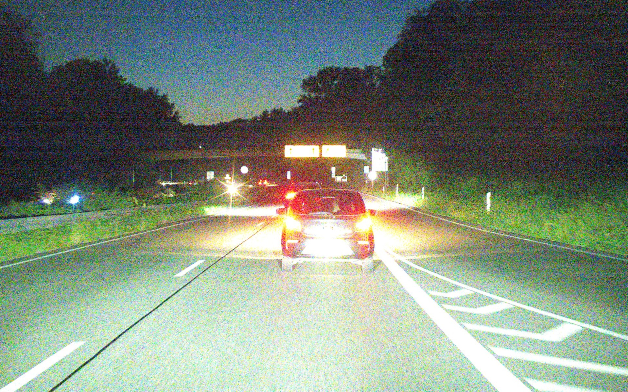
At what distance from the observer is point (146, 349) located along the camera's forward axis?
1040cm

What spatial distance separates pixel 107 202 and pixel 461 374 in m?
29.5

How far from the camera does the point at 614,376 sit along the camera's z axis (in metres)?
9.32

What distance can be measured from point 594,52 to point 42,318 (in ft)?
76.1

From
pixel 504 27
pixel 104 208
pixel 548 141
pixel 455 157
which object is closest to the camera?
pixel 104 208

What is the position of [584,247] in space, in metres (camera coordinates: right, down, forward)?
(6.51, 1.31, 26.72)

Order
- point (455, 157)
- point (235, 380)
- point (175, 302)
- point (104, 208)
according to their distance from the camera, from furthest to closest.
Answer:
point (455, 157), point (104, 208), point (175, 302), point (235, 380)

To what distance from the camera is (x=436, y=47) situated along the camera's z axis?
7624cm

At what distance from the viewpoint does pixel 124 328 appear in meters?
11.8

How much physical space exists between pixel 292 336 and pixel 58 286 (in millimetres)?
6365

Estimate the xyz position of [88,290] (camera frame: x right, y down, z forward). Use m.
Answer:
(-3.20, 1.41, 16.07)

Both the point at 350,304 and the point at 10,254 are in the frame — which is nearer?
the point at 350,304

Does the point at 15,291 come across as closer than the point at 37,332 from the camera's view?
No

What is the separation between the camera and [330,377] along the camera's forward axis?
8.96 metres

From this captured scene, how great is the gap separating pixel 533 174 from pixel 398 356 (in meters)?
41.3

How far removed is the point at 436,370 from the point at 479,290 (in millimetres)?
7608

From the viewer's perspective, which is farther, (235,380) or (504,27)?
(504,27)

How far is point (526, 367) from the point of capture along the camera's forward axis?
31.8 feet

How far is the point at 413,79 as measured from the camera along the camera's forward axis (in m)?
77.9

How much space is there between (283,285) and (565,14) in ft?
79.8

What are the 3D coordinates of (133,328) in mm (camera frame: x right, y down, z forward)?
(-1878, 1428, 11781)

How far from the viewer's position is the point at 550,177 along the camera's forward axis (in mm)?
47549

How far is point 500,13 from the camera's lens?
42.9m
